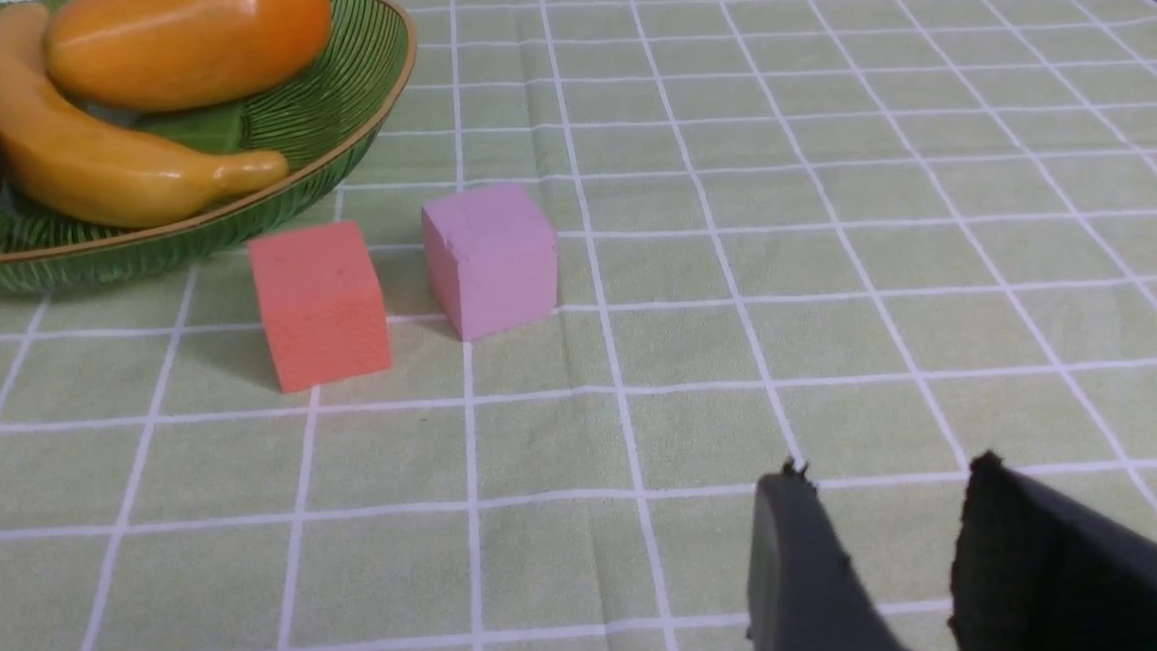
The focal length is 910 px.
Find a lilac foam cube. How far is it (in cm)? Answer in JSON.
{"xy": [486, 228], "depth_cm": 29.4}
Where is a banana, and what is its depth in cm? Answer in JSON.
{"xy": [105, 173], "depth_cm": 32.0}
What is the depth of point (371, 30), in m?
0.396
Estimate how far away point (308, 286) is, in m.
0.275
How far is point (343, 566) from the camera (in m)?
0.245
